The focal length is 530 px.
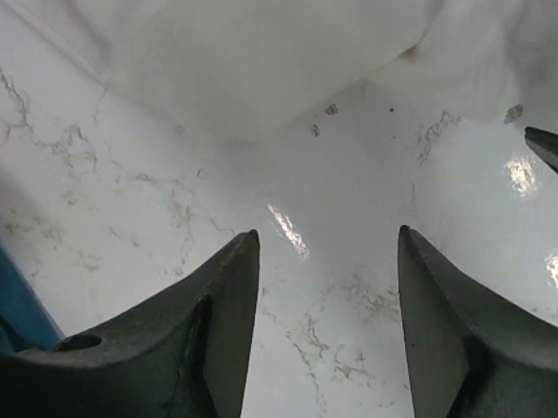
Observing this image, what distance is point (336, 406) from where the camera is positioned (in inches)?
11.48

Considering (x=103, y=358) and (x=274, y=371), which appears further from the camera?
(x=274, y=371)

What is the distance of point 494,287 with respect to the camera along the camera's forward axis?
0.268 metres

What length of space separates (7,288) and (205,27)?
147 millimetres

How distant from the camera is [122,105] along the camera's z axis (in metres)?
0.229

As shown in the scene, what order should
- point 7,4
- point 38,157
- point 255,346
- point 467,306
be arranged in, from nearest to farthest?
1. point 467,306
2. point 7,4
3. point 38,157
4. point 255,346

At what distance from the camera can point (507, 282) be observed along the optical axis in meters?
0.267

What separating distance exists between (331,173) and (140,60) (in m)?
0.096

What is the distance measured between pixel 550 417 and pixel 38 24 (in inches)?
8.94

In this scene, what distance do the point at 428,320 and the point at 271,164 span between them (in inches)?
5.92

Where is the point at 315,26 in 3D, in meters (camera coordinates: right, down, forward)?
(0.016, -0.078, 0.219)

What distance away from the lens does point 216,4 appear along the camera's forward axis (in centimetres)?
21.5

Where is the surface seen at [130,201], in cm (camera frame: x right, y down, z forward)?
(-6.6, -0.4, 24.5)

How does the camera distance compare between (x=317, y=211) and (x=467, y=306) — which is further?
(x=317, y=211)

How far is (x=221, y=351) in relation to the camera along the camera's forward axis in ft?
0.331

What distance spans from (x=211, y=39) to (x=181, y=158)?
54mm

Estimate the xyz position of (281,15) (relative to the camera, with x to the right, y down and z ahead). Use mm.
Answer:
(1, -81, 217)

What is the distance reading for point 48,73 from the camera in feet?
0.732

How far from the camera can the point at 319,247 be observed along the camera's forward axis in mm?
256

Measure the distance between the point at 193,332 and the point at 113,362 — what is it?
0.082ft

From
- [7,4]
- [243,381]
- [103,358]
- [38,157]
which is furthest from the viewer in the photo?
[38,157]

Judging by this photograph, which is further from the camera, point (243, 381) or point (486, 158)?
point (486, 158)

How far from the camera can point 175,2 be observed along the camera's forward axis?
214mm
